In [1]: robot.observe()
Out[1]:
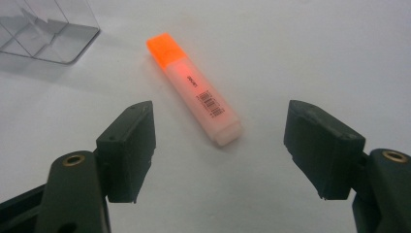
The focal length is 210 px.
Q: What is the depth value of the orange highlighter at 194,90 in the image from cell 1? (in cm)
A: 16.0
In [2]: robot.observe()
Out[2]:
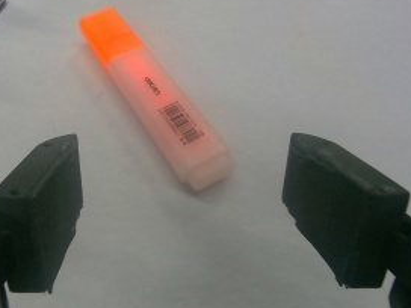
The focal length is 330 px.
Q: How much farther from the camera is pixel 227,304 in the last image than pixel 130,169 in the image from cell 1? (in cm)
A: 5.1
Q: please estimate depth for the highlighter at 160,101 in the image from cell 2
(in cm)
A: 15.1
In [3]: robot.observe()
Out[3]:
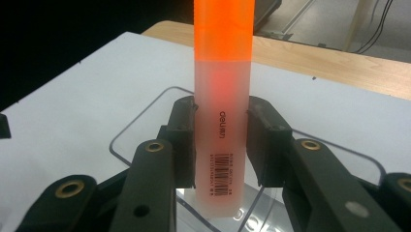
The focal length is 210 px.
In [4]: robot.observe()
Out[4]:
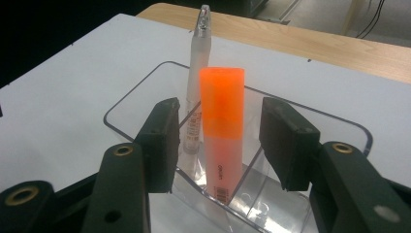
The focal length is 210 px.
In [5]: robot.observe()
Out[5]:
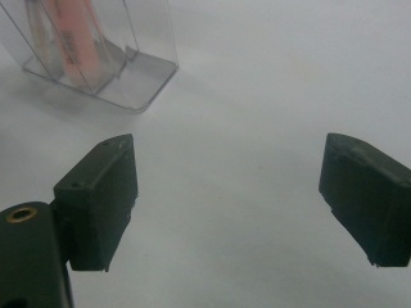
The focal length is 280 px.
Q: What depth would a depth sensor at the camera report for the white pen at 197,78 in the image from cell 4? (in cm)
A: 12.7
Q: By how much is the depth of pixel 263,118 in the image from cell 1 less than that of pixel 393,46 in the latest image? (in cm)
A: 6.3
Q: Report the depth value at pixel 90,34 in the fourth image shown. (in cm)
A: 42.2
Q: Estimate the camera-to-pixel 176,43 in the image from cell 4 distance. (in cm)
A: 34.9
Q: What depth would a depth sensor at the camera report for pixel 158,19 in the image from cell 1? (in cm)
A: 23.7
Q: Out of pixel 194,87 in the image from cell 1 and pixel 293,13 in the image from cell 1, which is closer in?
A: pixel 194,87 in the image from cell 1
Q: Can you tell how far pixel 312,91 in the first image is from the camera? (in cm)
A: 17.6
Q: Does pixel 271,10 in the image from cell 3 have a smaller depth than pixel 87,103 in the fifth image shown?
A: no
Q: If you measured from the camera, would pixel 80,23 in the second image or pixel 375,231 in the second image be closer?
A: pixel 375,231 in the second image
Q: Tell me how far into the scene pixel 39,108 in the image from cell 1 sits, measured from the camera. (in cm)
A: 17.3
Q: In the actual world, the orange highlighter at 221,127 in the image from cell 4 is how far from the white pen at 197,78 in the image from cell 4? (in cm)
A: 3.3
